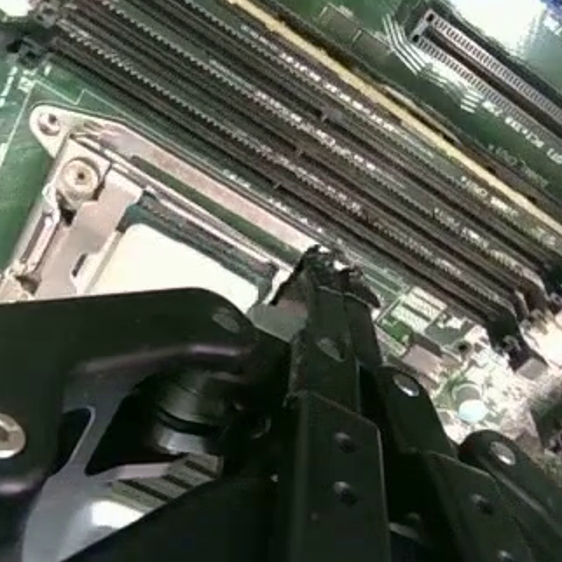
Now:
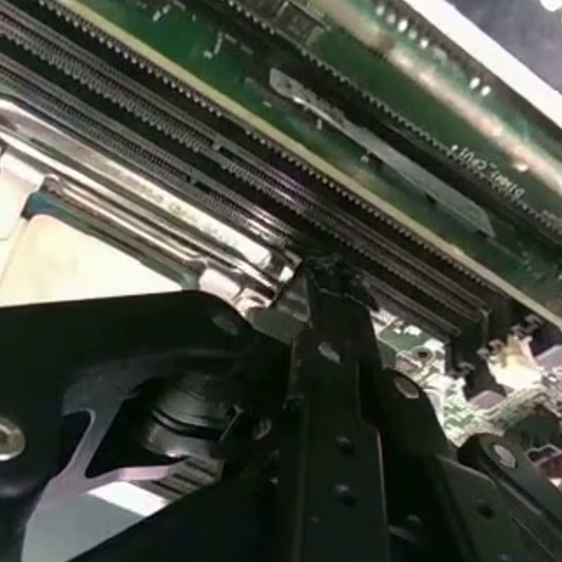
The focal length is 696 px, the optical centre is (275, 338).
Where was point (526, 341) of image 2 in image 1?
[561, 310]
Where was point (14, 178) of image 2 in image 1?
[116, 192]
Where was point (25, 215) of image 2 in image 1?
[119, 228]
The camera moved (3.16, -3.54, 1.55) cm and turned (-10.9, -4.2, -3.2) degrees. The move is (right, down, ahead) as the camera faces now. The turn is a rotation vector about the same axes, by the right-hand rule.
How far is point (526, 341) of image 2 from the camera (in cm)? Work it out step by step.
Same point in image 1: (561, 310)
Lens distortion: small
Without the rotation = (561, 310) rotated by (10.9, 4.2, 3.2) degrees = (636, 190)
Shift in y = 190 − 341 = -151 px
Pixels from centre = 190 − 338 = -148 px
Depth = (focal length × move down − pixels from centre × move ahead) ÷ shift = (696 × (-3.54) − (-148) × 1.55) ÷ (-151) = (-2463.84 − (-229.4)) ÷ (-151) = -2234.44 ÷ (-151) = 14.8 cm
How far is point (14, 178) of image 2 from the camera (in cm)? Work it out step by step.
Same point in image 1: (116, 192)
Lens distortion: small
Without the rotation = (116, 192) rotated by (10.9, 4.2, 3.2) degrees = (173, 41)
Shift in x = 173 − 14 = 159 px
Pixels from centre = 173 − 275 = -102 px
Depth = (focal length × move right − pixels from centre × move ahead) ÷ shift = (696 × 3.16 − (-102) × 1.55) ÷ 159 = (2199.36 − (-158.1)) ÷ 159 = 2357.46 ÷ 159 = 14.8 cm
